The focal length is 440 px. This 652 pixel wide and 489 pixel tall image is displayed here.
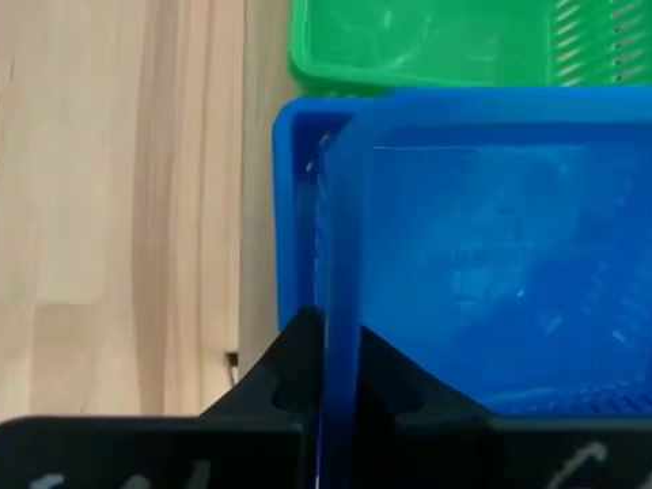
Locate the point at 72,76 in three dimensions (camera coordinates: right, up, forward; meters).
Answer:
(-0.192, 0.128, 0.318)

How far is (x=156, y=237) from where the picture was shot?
1.062 ft

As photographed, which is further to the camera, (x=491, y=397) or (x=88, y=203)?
(x=88, y=203)

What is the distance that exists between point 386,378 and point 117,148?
1.038 feet

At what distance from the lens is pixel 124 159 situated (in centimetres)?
32.2

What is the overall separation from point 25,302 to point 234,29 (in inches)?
10.42

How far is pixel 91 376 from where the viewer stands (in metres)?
0.303

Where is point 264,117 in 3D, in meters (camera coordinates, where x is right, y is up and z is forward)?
(-0.050, 0.102, 0.353)

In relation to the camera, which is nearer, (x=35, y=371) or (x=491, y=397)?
(x=491, y=397)

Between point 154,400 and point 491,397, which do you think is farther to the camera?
point 154,400

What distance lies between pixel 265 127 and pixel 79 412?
0.256 m

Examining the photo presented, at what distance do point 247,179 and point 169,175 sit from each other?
0.199 feet

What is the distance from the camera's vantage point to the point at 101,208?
1.033 ft

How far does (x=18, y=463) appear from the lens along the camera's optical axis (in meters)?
0.033

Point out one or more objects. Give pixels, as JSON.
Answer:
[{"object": "blue basket", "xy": [504, 258]}]

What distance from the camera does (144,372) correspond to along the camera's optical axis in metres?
0.313

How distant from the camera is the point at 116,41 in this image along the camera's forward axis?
0.328 m

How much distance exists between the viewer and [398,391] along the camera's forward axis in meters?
0.066
